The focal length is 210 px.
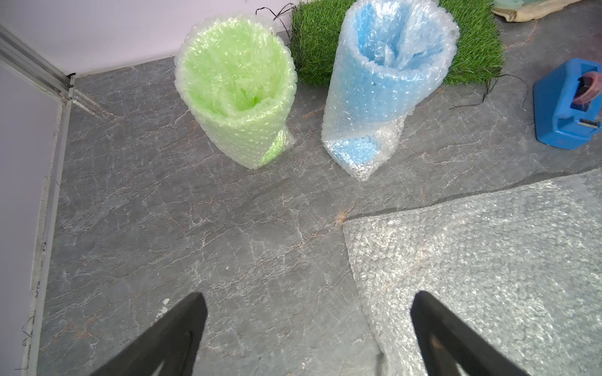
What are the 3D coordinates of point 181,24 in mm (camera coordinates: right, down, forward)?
(-231, -285, 398)

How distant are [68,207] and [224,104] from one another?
34.1cm

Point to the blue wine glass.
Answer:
[381,81]

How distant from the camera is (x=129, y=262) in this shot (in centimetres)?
29.4

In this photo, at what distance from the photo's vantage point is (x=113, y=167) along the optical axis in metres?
0.339

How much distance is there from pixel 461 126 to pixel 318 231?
0.280 m

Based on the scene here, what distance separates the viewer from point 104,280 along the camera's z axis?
0.288 m

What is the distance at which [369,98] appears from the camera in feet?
0.605

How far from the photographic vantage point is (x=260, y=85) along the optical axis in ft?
0.642

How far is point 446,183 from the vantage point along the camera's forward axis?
311 mm

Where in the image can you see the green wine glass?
[234,97]

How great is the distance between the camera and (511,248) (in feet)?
0.920

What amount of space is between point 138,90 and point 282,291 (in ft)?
1.369

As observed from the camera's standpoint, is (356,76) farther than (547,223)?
No

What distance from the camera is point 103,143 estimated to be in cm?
35.4

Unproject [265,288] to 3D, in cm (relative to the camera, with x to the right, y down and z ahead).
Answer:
(-5.1, 12.6, 27.7)

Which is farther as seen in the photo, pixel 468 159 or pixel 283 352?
pixel 468 159

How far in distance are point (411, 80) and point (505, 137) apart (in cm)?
28.9

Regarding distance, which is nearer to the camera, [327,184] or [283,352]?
[283,352]
